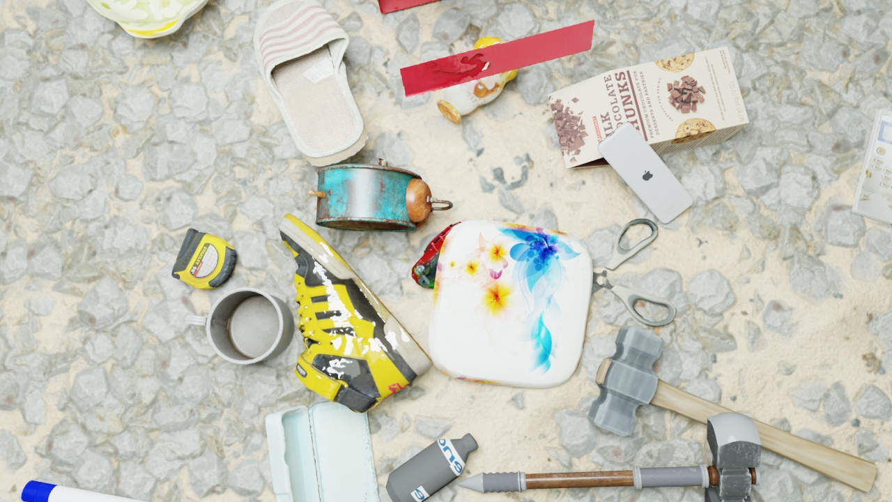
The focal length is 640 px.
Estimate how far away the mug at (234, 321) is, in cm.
73.0
